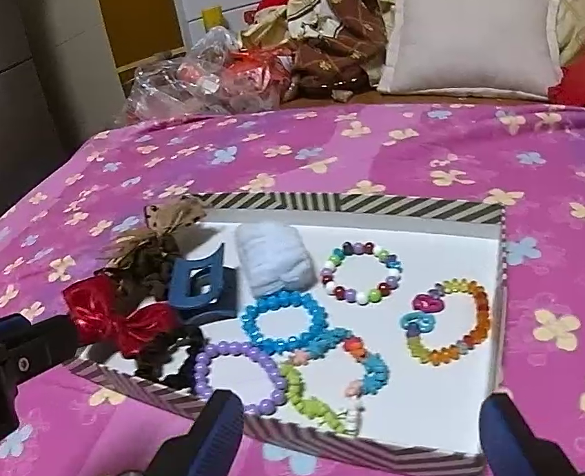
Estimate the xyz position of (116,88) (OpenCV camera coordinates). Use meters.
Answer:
(-0.718, -0.605, 1.520)

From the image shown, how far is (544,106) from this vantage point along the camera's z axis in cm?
55.6

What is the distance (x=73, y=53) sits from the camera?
149.2cm

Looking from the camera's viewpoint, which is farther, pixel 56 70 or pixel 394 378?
pixel 56 70

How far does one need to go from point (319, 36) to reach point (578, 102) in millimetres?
592

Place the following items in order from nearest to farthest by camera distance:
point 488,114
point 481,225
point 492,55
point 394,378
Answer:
1. point 394,378
2. point 481,225
3. point 488,114
4. point 492,55

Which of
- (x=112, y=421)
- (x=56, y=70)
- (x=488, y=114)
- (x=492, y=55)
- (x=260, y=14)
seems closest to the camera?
(x=112, y=421)

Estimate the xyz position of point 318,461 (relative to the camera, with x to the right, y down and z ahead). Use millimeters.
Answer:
(12, 123, 211)

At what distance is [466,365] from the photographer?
239 mm

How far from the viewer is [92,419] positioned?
10.68 inches

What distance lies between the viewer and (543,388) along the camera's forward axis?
210mm

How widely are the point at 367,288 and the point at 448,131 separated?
0.941 ft

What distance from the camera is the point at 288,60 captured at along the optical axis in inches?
38.58

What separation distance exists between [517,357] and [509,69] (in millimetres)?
746

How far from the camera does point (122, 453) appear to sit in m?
0.241

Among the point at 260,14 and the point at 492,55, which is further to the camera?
the point at 260,14

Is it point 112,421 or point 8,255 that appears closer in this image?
point 112,421

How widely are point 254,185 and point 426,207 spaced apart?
224 mm

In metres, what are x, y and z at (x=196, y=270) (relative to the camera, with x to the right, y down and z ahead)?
(-0.084, 0.026, 0.362)

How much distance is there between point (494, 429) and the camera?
94 mm

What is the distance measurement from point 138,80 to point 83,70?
0.879 m

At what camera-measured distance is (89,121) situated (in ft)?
5.465

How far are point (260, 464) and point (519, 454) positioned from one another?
17.7 cm
